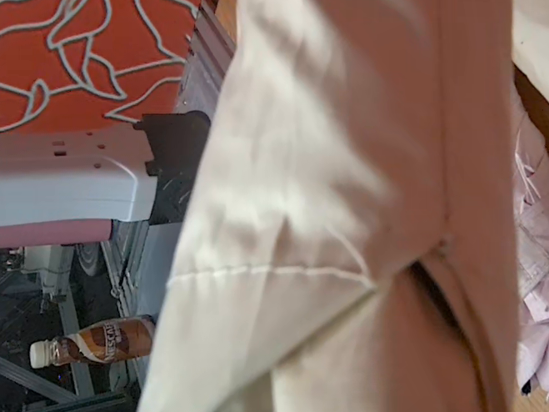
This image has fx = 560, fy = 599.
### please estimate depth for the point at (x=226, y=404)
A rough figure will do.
Approximately 7 cm.

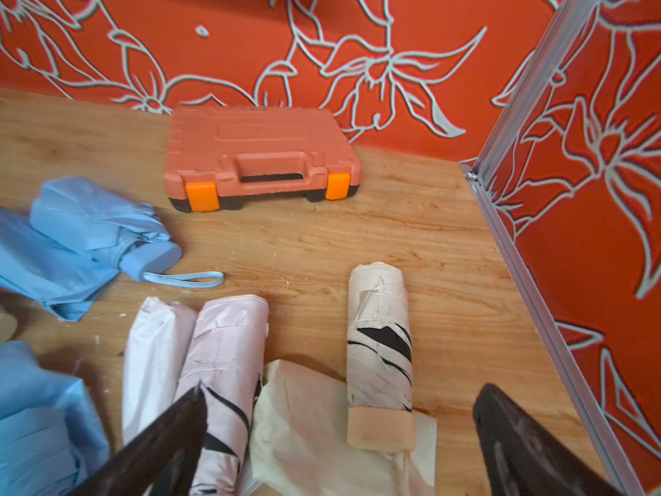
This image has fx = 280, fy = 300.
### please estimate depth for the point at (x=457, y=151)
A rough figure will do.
Approximately 63 cm.

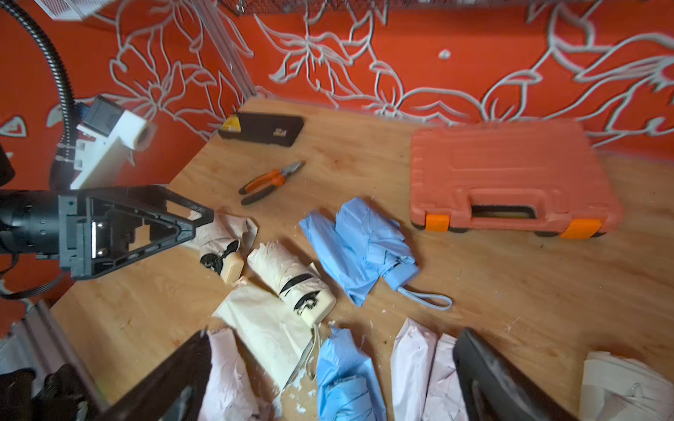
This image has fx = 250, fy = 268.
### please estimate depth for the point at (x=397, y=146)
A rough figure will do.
Approximately 55 cm.

